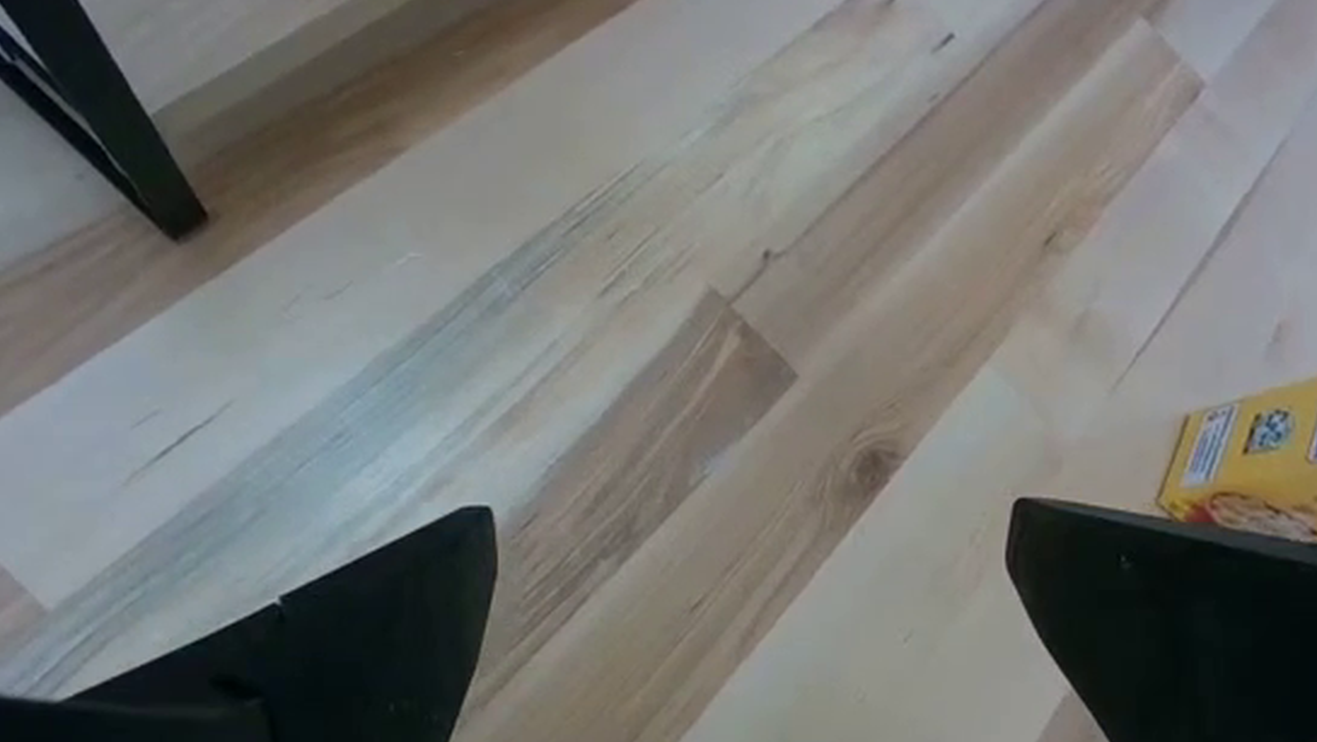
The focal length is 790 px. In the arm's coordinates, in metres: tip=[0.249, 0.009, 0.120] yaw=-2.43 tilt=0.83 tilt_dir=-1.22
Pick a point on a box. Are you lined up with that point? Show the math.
Box: pixel (1308, 465)
Where the gripper would land if it went straight down: (551, 642)
Offset right in the image ≈ 0.200 m
Offset up in the image ≈ 0.047 m
Image right, in the arm's axes = (cos(yaw), sin(yaw)) = (cos(-2.43), sin(-2.43)) = (-0.757, -0.653)
Image up, in the arm's axes = (-sin(yaw), cos(yaw)) = (0.653, -0.757)
Move = offset right · image right + offset up · image up = 0.200 · (-0.757, -0.653) + 0.047 · (0.653, -0.757) = (-0.121, -0.166) m
Target = tip + move = (0.249, 0.009) + (-0.121, -0.166) = (0.128, -0.157) m
Distance to move = √((-0.121)² + (-0.166)²) = 0.205 m
Lined up (within 0.02 m)? 0.205 ≥ 0.02, so no
